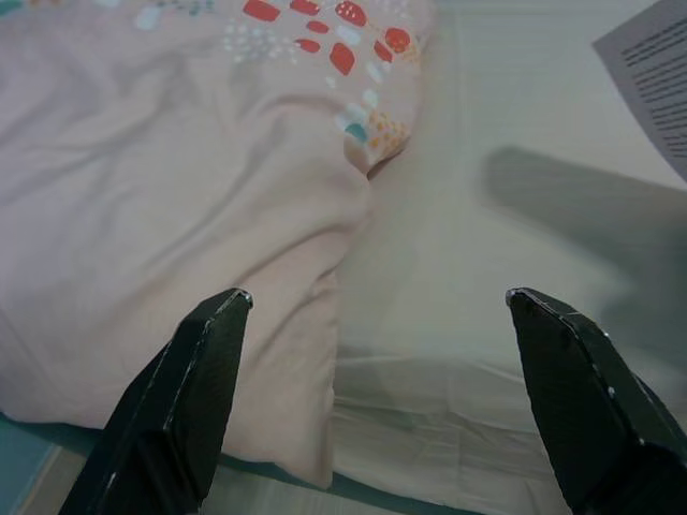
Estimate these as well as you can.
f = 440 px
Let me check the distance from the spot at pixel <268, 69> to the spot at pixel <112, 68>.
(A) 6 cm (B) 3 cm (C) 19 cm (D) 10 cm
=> D
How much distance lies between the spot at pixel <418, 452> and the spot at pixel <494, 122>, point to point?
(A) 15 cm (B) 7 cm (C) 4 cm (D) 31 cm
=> D
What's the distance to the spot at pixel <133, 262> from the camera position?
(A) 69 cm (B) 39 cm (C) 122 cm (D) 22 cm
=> D
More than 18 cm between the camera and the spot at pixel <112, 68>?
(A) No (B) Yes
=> B
